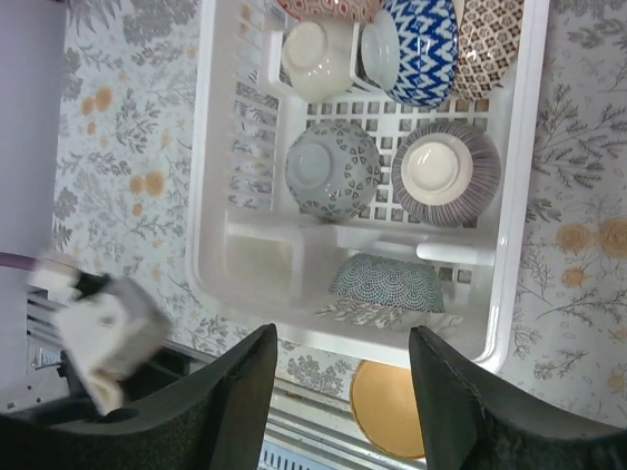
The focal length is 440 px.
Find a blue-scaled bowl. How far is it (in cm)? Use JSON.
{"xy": [409, 45], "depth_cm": 37.0}
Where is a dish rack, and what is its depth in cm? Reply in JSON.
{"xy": [265, 260], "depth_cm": 46.5}
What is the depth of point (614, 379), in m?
0.423
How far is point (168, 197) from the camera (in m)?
0.656
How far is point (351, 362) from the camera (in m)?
0.541
